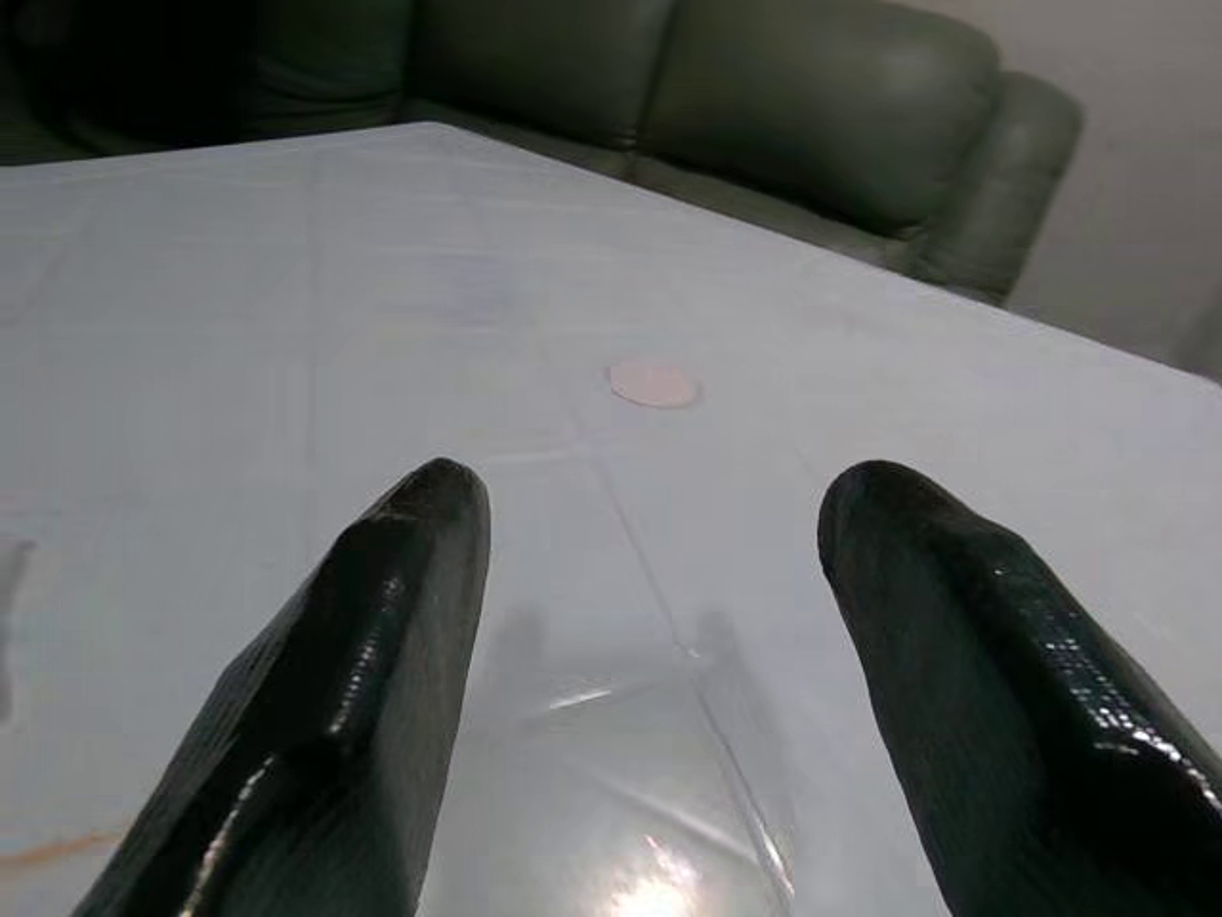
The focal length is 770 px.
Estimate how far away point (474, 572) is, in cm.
9.7
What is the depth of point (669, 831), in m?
0.18
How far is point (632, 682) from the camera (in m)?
0.22
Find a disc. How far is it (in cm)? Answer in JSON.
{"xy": [653, 383], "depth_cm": 38.8}
